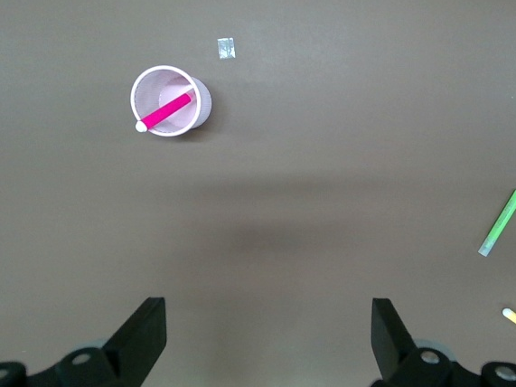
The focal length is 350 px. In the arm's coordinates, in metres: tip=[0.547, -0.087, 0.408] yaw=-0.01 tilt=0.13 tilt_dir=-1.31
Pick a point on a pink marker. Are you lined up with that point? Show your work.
Pink marker: at (169, 108)
Going straight down, the gripper lands at: (276, 157)
Offset right in the picture ≈ -0.146 m
Offset up in the picture ≈ 0.084 m
Picture right, in the arm's axes = (cos(yaw), sin(yaw)) = (cos(-0.01), sin(-0.01)) = (1.000, -0.010)
Picture up, in the arm's axes = (-sin(yaw), cos(yaw)) = (0.010, 1.000)
Move = offset right · picture right + offset up · picture up = -0.146 · (1.000, -0.010) + 0.084 · (0.010, 1.000) = (-0.145, 0.085) m
New position = tip + move = (0.547, -0.087) + (-0.145, 0.085) = (0.402, -0.002) m
Distance to move = √((-0.145)² + 0.085²) = 0.168 m
Lined up (within 0.02 m)? 0.168 ≥ 0.02, so no
